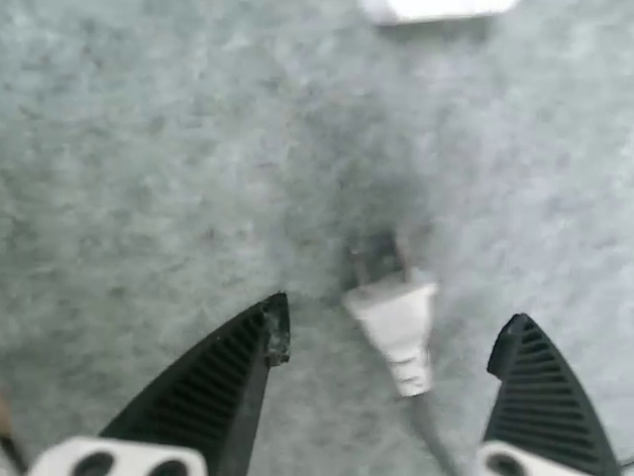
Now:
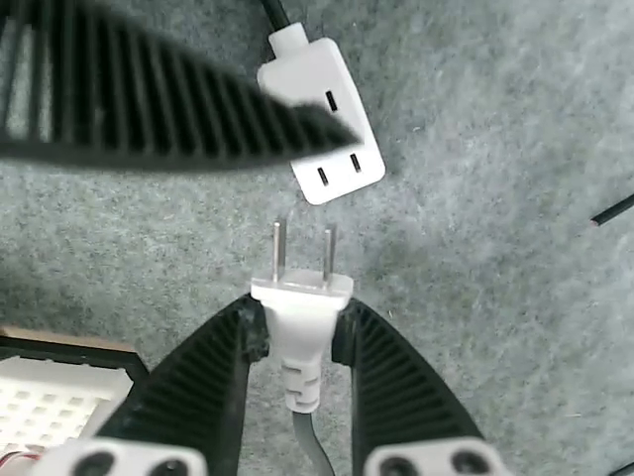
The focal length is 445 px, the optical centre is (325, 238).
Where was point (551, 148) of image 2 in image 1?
out of view
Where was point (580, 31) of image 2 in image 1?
out of view
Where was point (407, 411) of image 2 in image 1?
on the gripper
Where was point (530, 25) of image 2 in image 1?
out of view
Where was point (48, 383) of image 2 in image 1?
out of view
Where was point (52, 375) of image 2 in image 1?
out of view
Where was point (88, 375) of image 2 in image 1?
out of view
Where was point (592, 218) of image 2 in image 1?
out of view
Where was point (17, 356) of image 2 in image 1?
out of view
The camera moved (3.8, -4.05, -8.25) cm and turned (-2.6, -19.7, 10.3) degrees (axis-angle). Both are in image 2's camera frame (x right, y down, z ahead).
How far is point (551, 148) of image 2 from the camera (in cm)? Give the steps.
Same point in image 1: out of view, so can't triangulate
Depth ≈ 16.5 cm
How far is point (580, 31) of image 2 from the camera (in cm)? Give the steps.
Same point in image 1: out of view, so can't triangulate
Depth ≈ 14.9 cm
